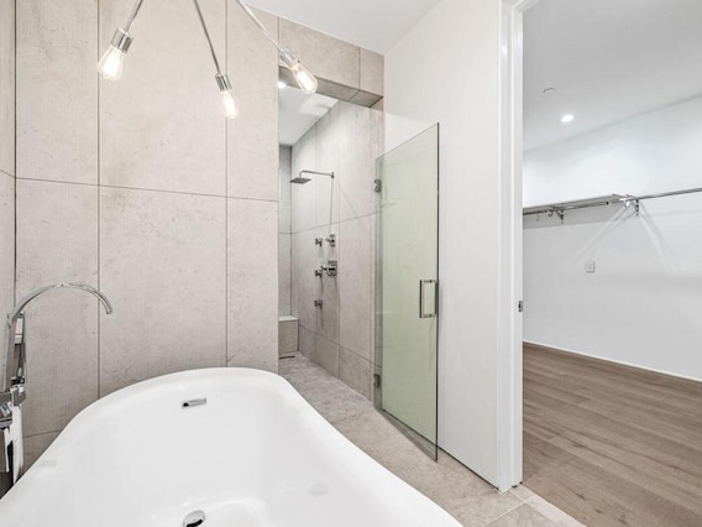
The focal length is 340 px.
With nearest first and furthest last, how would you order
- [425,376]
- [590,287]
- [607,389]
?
[425,376], [607,389], [590,287]

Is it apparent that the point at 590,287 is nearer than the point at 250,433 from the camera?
No

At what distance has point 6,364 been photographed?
1.07 meters

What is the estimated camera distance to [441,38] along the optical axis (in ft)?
6.79

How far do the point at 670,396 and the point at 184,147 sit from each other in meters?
4.04

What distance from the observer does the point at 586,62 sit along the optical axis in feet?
8.40

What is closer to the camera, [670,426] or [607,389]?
[670,426]

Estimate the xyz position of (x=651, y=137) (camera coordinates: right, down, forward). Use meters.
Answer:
(3.07, -1.28, 3.35)

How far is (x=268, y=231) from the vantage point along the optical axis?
2.13 metres

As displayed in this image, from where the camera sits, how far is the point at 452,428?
1981 mm

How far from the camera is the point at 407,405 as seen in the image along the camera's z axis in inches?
90.6

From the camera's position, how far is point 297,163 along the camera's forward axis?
4.54 m

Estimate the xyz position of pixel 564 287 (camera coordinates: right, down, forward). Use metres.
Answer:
(2.66, 0.30, 4.15)

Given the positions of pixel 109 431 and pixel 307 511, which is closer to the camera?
pixel 307 511

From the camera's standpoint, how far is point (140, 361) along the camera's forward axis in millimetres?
1830

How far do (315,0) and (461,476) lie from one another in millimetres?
2832

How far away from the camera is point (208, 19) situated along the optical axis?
1982 millimetres

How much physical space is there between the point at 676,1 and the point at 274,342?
3131mm

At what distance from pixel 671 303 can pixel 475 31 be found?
324 centimetres

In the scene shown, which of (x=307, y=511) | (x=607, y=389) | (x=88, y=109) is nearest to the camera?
(x=307, y=511)

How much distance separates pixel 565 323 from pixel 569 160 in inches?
79.8

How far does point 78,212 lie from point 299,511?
1653mm

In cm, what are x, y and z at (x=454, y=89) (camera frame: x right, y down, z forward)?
(60, -101, 197)
